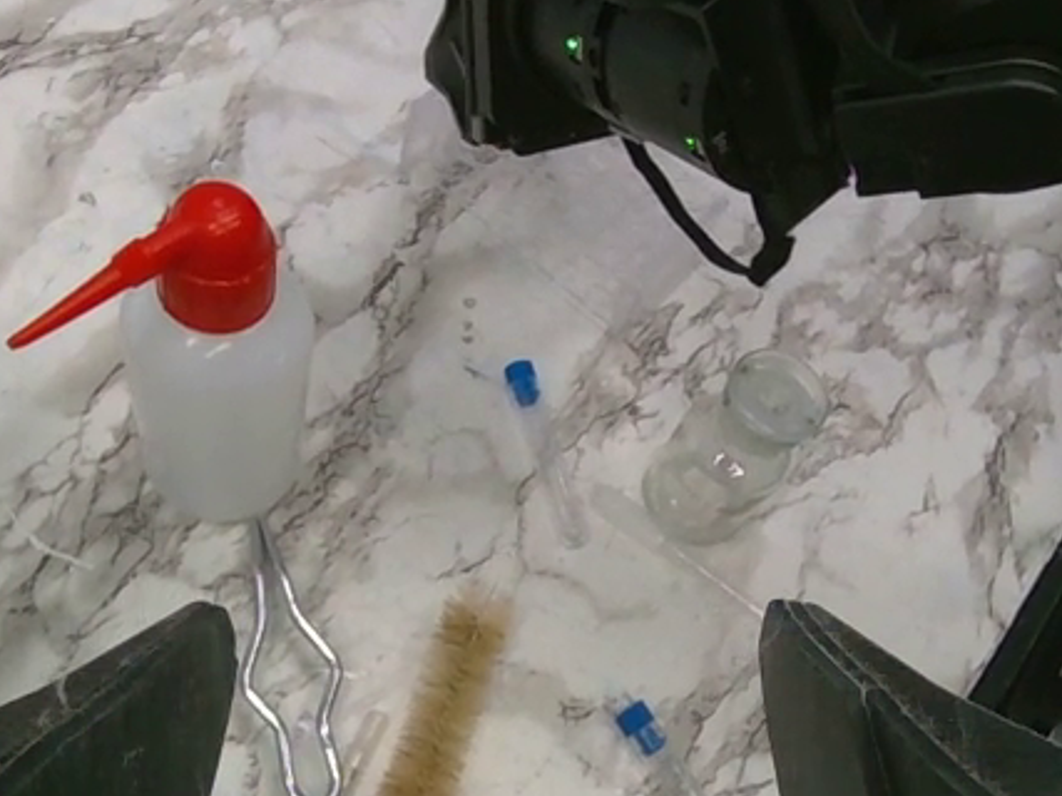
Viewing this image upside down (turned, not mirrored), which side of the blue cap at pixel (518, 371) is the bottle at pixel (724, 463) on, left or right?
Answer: Left
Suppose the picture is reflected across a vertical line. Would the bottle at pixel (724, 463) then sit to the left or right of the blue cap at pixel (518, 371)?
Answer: Left
